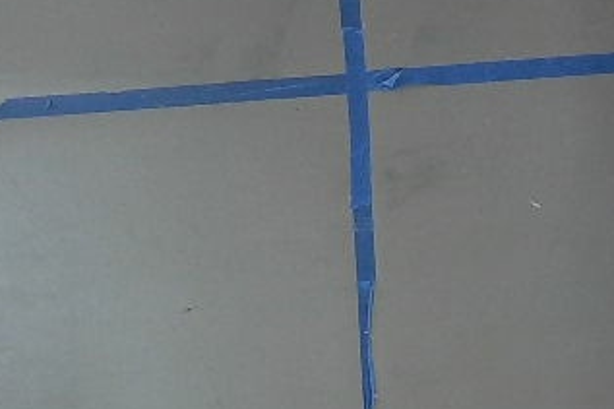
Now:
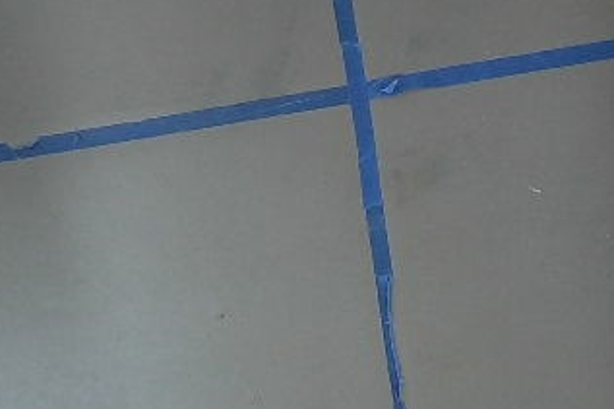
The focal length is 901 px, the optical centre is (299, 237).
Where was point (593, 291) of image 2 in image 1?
[586, 318]
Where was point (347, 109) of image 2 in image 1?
[343, 99]
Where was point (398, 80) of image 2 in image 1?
[400, 73]
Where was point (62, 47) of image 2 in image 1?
[42, 4]
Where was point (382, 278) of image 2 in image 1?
[364, 284]
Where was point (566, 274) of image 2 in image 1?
[560, 297]
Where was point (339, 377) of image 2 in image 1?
[309, 386]
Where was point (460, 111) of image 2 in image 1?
[463, 113]
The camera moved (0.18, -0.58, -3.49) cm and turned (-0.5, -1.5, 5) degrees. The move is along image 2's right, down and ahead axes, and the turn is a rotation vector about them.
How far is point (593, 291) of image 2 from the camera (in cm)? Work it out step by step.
Match in image 1: (586, 318)
Lens distortion: small
With the camera's turn undone = (586, 318) rotated by (0.5, 1.5, -5) degrees = (618, 284)
Shift in x = 618 − 593 = 25 px
Pixels from centre = 618 − 299 = 319 px
Depth = (focal length × move right − pixels from centre × move ahead) ÷ shift = (901 × 0.18 − 319 × (-3.49)) ÷ 25 = (162.18 − (-1113.31)) ÷ 25 = 1275.49 ÷ 25 = 51.0 cm
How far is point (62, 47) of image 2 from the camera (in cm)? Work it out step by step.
Match in image 1: (42, 4)
Lens distortion: small
With the camera's turn undone = (42, 4) rotated by (0.5, 1.5, -5) degrees = (47, 20)
Shift in y = 20 − 47 = -27 px
Pixels from centre = 20 − 237 = -217 px
Depth = (focal length × move down − pixels from centre × move ahead) ÷ shift = (901 × (-0.58) − (-217) × (-3.49)) ÷ (-27) = (-522.58 − 757.33) ÷ (-27) = -1279.91 ÷ (-27) = 47.4 cm
